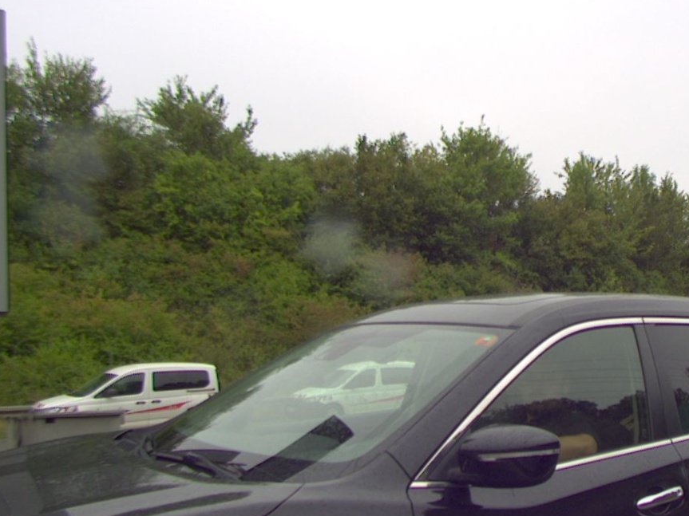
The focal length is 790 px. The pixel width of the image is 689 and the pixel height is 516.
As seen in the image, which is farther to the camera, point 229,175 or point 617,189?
point 617,189

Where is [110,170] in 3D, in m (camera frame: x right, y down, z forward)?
(-9.74, -3.51, 36.97)

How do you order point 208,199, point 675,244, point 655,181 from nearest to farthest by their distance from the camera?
point 208,199
point 675,244
point 655,181

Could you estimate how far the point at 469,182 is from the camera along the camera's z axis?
41.2 meters

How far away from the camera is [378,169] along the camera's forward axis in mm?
39374

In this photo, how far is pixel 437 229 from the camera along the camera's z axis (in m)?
39.1

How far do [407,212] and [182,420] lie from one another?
1399 inches

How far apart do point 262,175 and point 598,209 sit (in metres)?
20.2

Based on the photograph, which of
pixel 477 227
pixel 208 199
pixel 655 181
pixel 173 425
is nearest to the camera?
pixel 173 425

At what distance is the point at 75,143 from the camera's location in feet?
115

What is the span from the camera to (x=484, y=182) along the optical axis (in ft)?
136

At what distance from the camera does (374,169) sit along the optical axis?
1528 inches

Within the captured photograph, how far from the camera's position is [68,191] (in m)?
35.1

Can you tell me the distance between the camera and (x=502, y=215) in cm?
4308

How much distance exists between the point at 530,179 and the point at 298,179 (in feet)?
56.5

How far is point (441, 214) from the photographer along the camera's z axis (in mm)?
39760

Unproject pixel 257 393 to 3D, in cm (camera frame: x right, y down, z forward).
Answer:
(-35, 54, 335)

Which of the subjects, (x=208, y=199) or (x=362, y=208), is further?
(x=362, y=208)

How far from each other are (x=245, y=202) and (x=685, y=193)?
33779 mm

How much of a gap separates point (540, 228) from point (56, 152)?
2468 centimetres

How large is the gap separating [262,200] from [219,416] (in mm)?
35741

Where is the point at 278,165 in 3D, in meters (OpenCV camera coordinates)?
(-2.88, -4.05, 38.29)

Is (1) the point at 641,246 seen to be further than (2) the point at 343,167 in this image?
Yes
